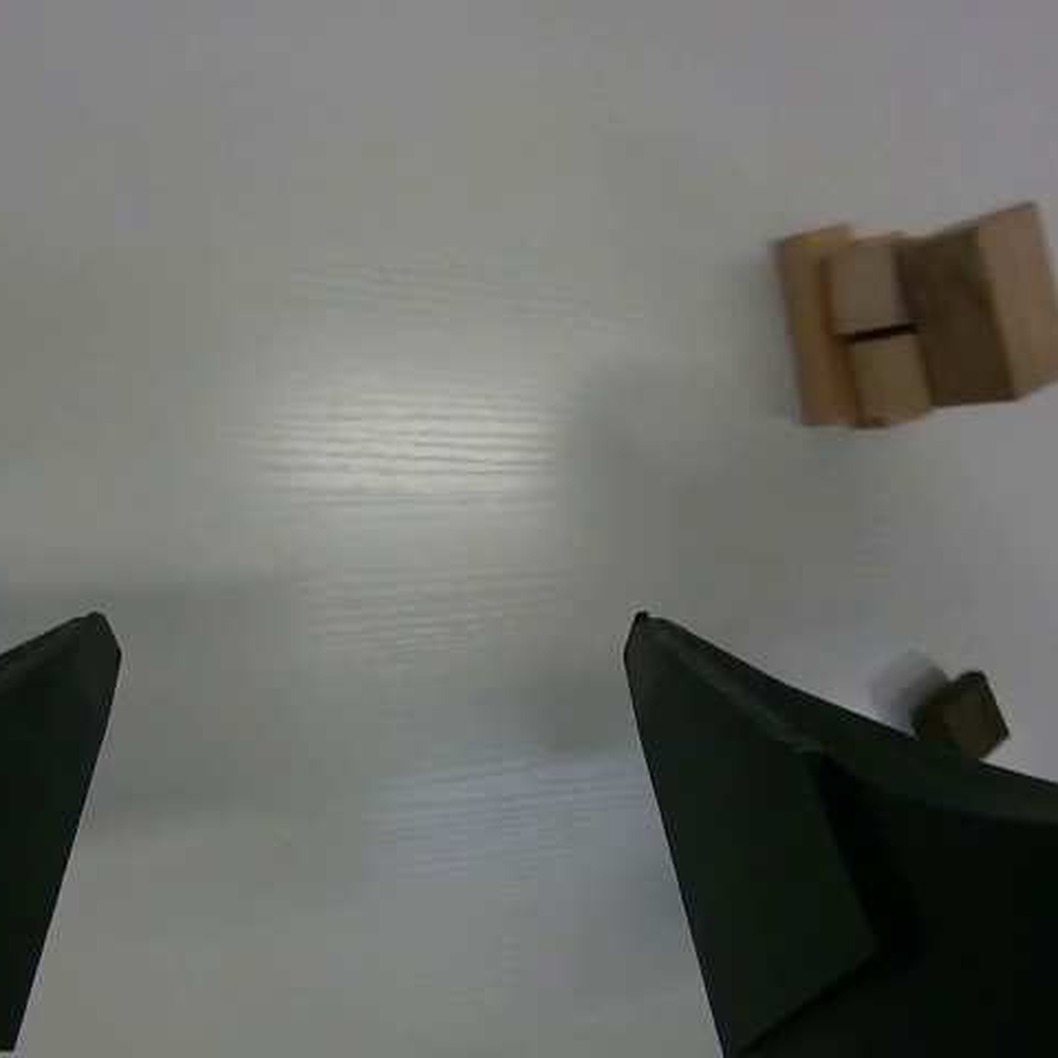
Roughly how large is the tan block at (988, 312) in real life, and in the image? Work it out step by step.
Actual size ≈ 5.8 cm
Opposite edges: (965, 226), (1011, 397)
Size in pixels = √((1011 − 965)² + (397 − 226)²) = 177 px
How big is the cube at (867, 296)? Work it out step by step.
Actual size ≈ 3.3 cm
Opposite edges: (861, 240), (871, 332)
Size in pixels = √((871 − 861)² + (332 − 240)²) = 93 px
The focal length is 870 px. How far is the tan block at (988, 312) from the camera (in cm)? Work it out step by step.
Distance from the camera = focal length × actual size ÷ size in pixels = 870 × 5.8 ÷ 177 = 28.5 cm
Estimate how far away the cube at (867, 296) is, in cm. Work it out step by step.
Distance from the camera = focal length × actual size ÷ size in pixels = 870 × 3.3 ÷ 93 = 30.9 cm
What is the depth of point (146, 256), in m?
0.26
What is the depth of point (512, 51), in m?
0.30
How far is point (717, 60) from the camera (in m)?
0.32
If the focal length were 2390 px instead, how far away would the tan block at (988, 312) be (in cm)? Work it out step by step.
Distance from the camera = focal length × actual size ÷ size in pixels = 2390 × 5.8 ÷ 177 = 78.3 cm
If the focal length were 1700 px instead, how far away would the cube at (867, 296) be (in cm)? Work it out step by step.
Distance from the camera = focal length × actual size ÷ size in pixels = 1700 × 3.3 ÷ 93 = 60.3 cm
